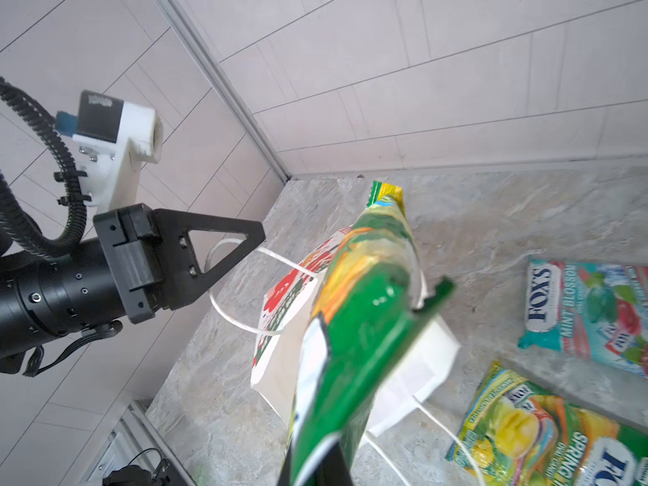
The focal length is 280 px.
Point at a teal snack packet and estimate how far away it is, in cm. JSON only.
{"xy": [613, 315], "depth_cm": 32.4}
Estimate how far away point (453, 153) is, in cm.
58.6
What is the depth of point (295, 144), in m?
0.80
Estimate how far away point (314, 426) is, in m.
0.07
